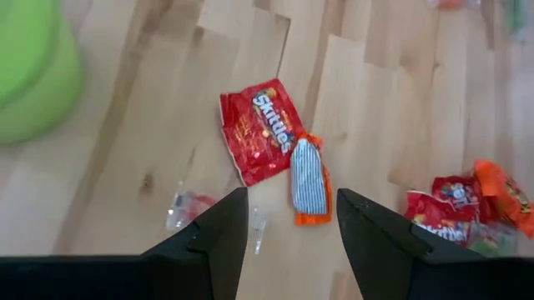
Q1. need to line the fingers up with the orange-and-white striped packet at (309, 178), which way, left or right?
A1. right

Q2. how far forward along the approach axis is the orange-and-white striped packet at (309, 178) relative to the finger tips
Use millimeters. Number only.
A2. 112

